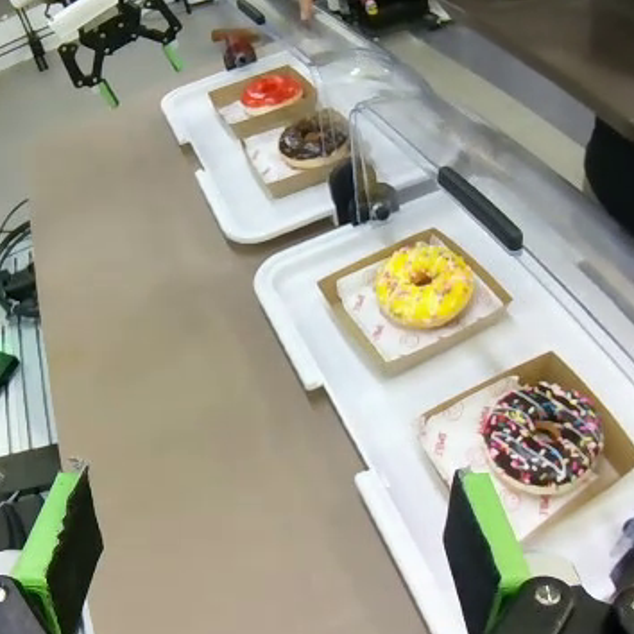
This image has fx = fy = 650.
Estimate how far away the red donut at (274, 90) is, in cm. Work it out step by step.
True size ~ 9.2 cm
Edge pixels: (241, 102), (299, 82)
Size in the image = sqrt((299 - 241)**2 + (102 - 82)**2) = 61 px
Depth = focal length * true size / size in the image = 650 * 9.2 / 61 = 98.0 cm
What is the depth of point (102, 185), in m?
0.93
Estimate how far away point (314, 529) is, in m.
0.49
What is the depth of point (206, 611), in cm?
45.8
